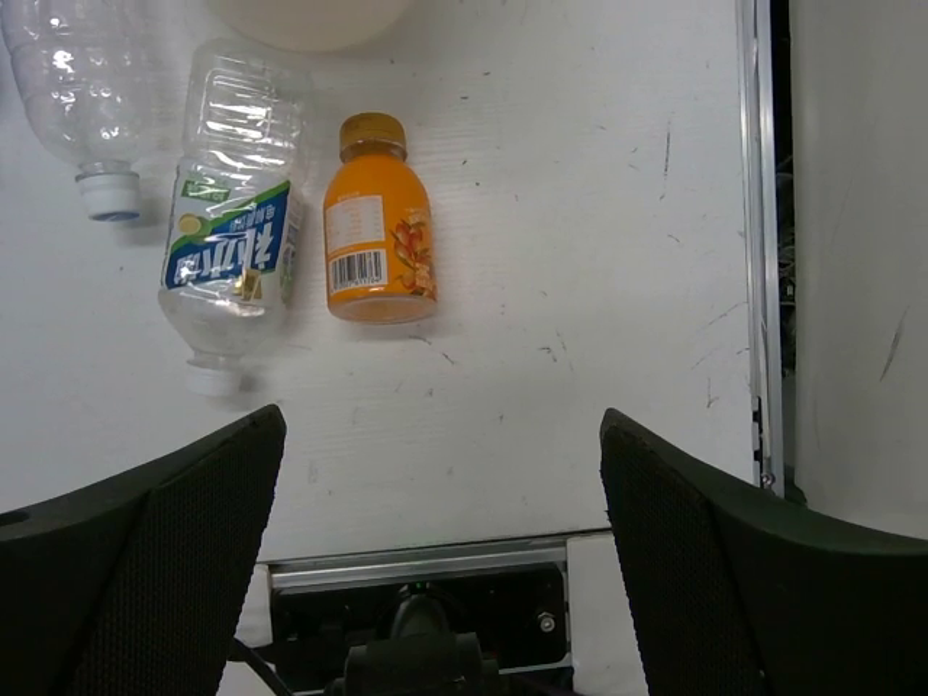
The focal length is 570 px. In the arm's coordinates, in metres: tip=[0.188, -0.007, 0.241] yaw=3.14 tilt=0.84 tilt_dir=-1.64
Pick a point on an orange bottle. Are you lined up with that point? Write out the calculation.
Orange bottle: at (379, 216)
Where the gripper would land, going straight down: (430, 364)
Offset right in the image ≈ -0.028 m
Offset up in the image ≈ 0.084 m
Image right, in the arm's axes = (cos(yaw), sin(yaw)) = (cos(3.14), sin(3.14)) = (-1.000, 0.002)
Image up, in the arm's axes = (-sin(yaw), cos(yaw)) = (-0.002, -1.000)
Move = offset right * image right + offset up * image up = -0.028 * (-1.000, 0.002) + 0.084 * (-0.002, -1.000) = (0.028, -0.084) m
New position = tip + move = (0.188, -0.007) + (0.028, -0.084) = (0.216, -0.091) m
Distance to move = sqrt(0.028^2 + (-0.084)^2) = 0.089 m
Lined up (within 0.02 m)? 0.089 >= 0.02, so no
